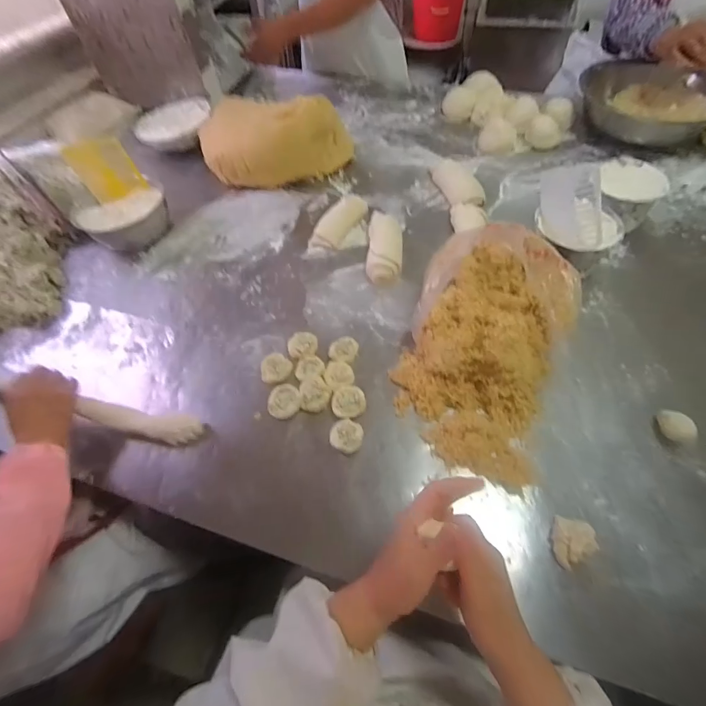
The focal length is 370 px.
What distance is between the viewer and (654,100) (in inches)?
38.34

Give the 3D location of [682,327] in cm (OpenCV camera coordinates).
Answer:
(68.1, -5.2, 73.8)

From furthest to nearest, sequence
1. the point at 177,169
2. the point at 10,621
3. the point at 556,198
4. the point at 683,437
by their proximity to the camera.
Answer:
the point at 177,169, the point at 556,198, the point at 683,437, the point at 10,621

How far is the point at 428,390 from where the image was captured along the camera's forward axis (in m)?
0.569

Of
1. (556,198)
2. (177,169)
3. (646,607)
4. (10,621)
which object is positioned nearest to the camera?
(10,621)

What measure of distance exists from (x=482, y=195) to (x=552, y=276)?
39.3 centimetres

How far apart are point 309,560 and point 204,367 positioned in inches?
14.47

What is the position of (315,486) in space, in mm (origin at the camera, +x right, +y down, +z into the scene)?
(-53, 194, 530)

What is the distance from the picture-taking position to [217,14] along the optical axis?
113.5 centimetres

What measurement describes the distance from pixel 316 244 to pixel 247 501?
0.526 metres

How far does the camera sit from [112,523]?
616 mm

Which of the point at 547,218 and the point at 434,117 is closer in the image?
the point at 547,218

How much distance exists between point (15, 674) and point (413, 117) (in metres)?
1.411

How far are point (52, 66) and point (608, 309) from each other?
65.55 inches

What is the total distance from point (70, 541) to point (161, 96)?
1209 mm

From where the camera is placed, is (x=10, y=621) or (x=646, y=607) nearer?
(x=10, y=621)

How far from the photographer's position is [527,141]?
97.3 centimetres

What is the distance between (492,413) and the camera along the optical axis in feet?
1.829

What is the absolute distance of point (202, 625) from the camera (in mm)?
687

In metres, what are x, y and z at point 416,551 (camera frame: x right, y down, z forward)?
(0.057, 0.176, 0.322)

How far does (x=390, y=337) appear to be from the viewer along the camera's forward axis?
67.4 cm

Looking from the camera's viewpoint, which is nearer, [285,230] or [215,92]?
[285,230]

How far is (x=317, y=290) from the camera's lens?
729 mm
